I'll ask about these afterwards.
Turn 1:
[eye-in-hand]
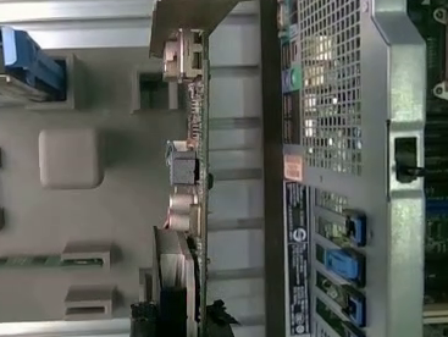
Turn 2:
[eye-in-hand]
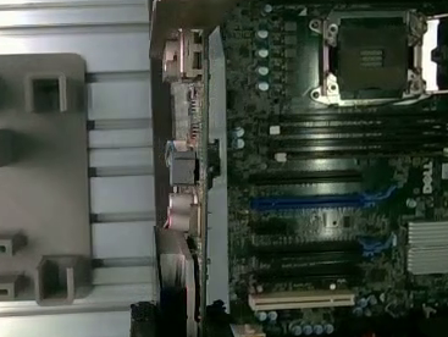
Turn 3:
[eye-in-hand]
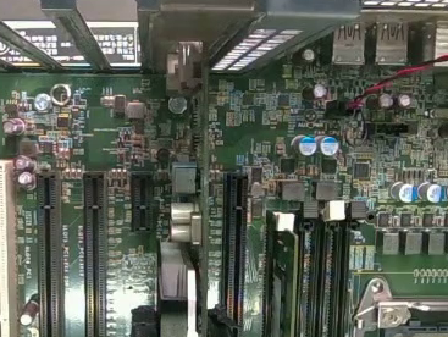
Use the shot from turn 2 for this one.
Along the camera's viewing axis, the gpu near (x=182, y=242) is 149 mm out.
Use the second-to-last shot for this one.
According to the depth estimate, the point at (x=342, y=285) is 424 mm from the camera.
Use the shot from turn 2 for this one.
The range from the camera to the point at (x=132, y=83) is 400 mm.
